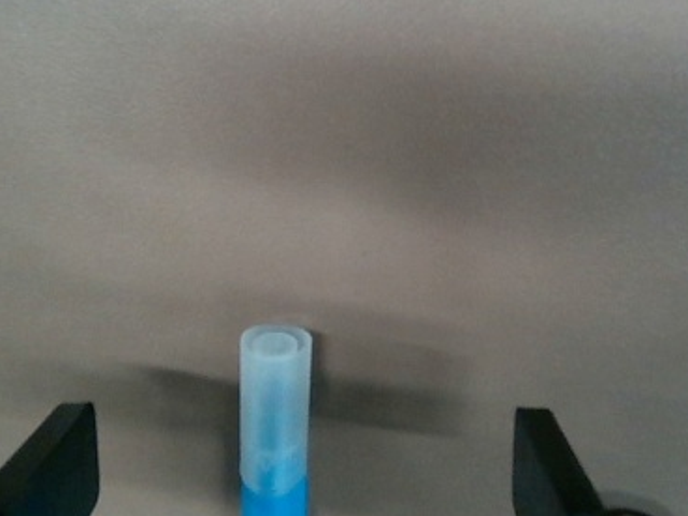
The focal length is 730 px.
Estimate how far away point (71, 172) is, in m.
0.15
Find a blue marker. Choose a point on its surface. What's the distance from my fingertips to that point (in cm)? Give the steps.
Where the fingertips would meet: at (313, 427), depth ≈ 16.4 cm
Blue marker: at (275, 352), depth ≈ 15.7 cm
Ahead = object depth - fingertip depth = 15.7 - 16.4 = -0.7 cm
Right of the fingertips ≈ -0.8 cm
Down from the fingertips ≈ -1.9 cm
Total distance = sqrt(ahead^2 + right^2 + down^2) = sqrt((-0.7)^2 + (-0.8)^2 + (-1.9)^2) = 2.2 cm
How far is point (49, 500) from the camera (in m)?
0.13
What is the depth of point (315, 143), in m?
0.15
